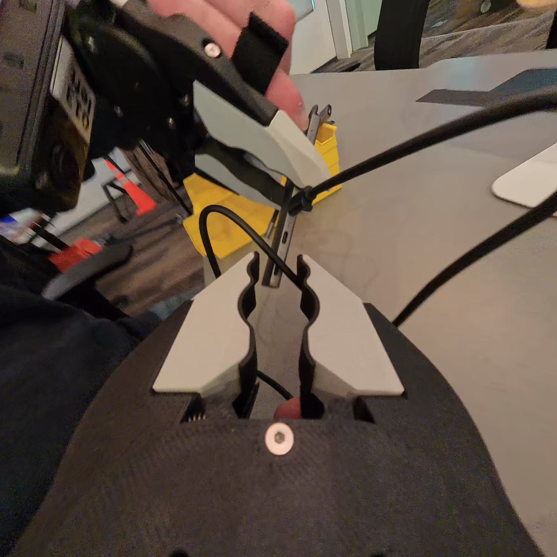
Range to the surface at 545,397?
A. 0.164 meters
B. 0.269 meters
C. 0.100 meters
A
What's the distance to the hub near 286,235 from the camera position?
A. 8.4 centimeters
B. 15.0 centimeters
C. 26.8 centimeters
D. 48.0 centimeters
B
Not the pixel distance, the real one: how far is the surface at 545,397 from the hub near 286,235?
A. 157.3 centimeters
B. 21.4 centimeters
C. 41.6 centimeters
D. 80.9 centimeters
B
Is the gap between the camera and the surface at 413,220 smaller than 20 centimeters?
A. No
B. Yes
A
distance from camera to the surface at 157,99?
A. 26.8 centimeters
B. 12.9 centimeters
B
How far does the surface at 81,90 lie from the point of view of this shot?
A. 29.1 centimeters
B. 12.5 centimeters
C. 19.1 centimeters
B
